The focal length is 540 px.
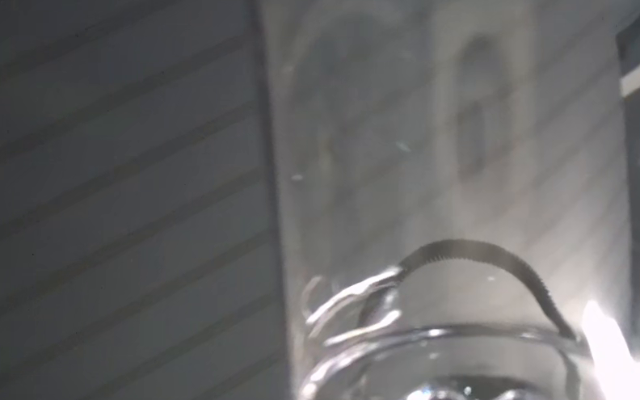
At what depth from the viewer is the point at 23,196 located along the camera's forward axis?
24.70 inches

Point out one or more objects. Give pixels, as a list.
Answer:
- wine glass (438, 156)

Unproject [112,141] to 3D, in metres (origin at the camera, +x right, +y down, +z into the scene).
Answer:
(-0.189, -0.046, 0.626)

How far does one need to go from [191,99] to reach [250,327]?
226mm

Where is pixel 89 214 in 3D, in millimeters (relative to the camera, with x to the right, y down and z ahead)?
(-214, 21, 627)

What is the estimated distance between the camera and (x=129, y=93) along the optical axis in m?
0.624

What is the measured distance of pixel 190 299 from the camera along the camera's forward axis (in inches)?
24.73

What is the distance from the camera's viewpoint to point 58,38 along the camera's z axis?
2.047 feet

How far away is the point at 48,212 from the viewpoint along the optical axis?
2.058 feet

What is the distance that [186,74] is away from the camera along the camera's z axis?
624mm

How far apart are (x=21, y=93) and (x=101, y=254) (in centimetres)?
15.2

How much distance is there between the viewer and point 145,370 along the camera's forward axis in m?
0.630

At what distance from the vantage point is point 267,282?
62.8 centimetres
